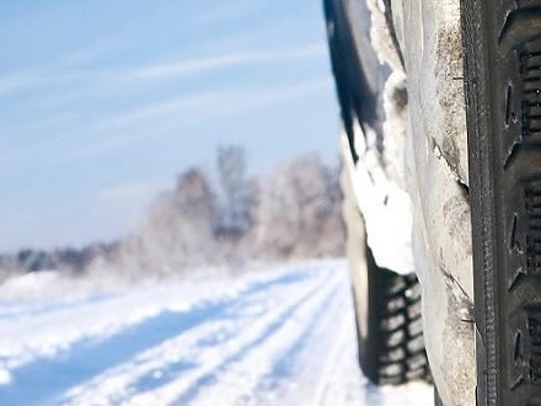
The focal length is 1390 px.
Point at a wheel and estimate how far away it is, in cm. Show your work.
Position in the image: (383, 309)
Edge pixels: (342, 171), (405, 382)
Size in the image = √((405 − 342)² + (382 − 171)²) = 220 px
Physical size ≈ 40.0 cm
Distance = focal length × physical size ÷ size in the image = 1390 × 40.0 ÷ 220 = 252.7 cm
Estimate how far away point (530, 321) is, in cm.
95.3
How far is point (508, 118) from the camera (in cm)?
94.0
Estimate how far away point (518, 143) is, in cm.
93.4
